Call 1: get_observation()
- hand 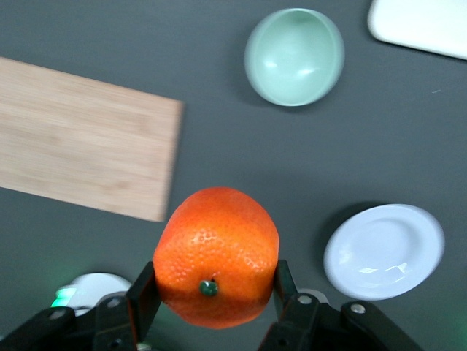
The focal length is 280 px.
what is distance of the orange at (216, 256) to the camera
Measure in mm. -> Its depth is about 130 mm.
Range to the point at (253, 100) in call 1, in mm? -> Looks like 490 mm.
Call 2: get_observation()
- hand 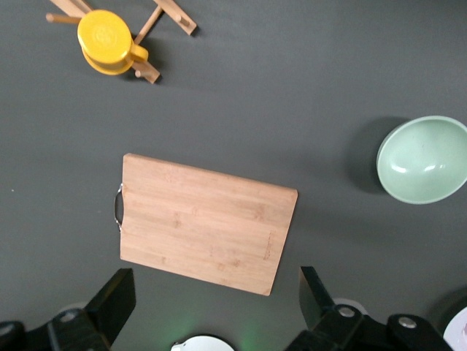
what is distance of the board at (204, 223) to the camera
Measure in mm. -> Roughly 551 mm.
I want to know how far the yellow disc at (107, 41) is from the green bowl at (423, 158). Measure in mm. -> 511 mm or so.
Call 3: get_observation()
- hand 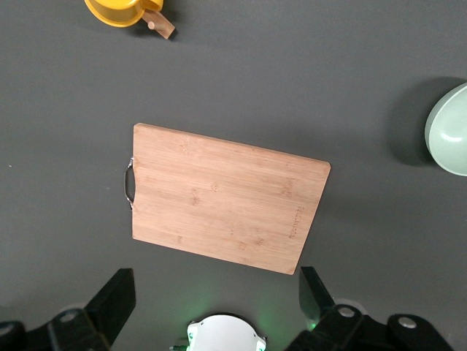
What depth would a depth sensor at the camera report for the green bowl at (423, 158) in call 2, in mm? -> The depth is 459 mm.
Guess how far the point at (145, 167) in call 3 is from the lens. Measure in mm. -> Maybe 498 mm.
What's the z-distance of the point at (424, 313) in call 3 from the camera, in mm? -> Looks like 568 mm.
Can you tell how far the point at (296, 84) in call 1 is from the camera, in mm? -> I'd estimate 459 mm.
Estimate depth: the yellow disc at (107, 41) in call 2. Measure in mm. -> About 379 mm from the camera.
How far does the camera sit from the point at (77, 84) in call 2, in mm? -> Depth: 512 mm.
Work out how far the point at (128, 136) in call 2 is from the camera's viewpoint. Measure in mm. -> 531 mm, roughly.
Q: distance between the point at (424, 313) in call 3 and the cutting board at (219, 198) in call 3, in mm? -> That's roughly 480 mm.
